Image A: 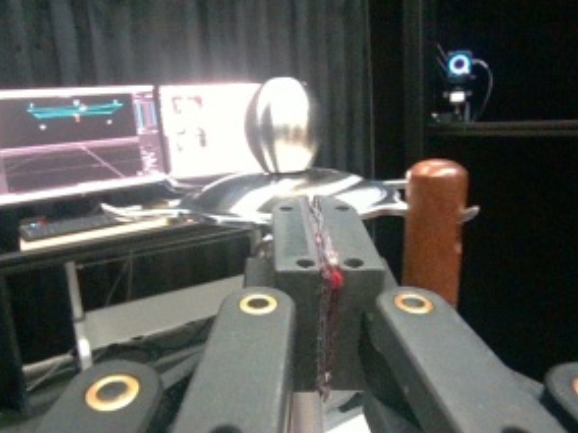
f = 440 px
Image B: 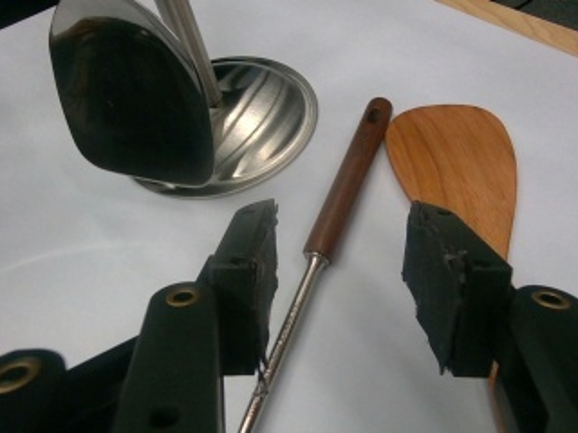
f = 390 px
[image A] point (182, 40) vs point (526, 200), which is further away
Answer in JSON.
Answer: {"value": "point (182, 40)"}
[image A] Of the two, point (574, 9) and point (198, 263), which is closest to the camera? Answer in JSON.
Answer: {"value": "point (574, 9)"}
